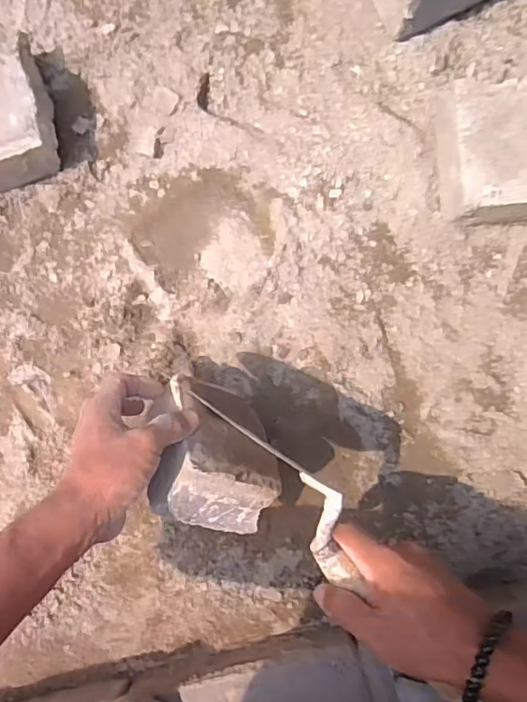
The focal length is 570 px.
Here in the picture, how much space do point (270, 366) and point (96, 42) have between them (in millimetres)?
341

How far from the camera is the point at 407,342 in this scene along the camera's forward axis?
1.753 ft

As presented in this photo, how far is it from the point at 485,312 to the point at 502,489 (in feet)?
0.525

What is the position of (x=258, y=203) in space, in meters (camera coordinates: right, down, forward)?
(-0.006, -0.133, 0.537)

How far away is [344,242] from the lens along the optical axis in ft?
1.762

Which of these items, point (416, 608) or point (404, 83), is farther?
point (404, 83)

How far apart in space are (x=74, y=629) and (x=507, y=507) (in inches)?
16.51

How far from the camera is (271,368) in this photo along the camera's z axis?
0.534m

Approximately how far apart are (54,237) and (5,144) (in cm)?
9.0

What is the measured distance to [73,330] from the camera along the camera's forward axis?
1.781 ft

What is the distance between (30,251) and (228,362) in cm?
22.3

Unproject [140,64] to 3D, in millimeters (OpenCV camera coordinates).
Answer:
(-115, -262, 546)

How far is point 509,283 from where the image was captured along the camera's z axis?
539 millimetres

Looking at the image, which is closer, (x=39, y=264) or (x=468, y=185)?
(x=468, y=185)

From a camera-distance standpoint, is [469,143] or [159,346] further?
[159,346]

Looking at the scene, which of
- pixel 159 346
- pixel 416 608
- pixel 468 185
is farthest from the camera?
pixel 159 346

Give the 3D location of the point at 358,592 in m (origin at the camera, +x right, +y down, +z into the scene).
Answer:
(0.066, 0.169, 0.387)

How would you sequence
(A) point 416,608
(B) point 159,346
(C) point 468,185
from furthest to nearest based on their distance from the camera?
1. (B) point 159,346
2. (C) point 468,185
3. (A) point 416,608

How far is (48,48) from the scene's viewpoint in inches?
21.62

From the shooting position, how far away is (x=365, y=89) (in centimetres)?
54.6

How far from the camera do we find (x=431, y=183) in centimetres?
53.3

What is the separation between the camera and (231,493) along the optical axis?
0.425 metres

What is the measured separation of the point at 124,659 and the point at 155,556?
4.21 inches
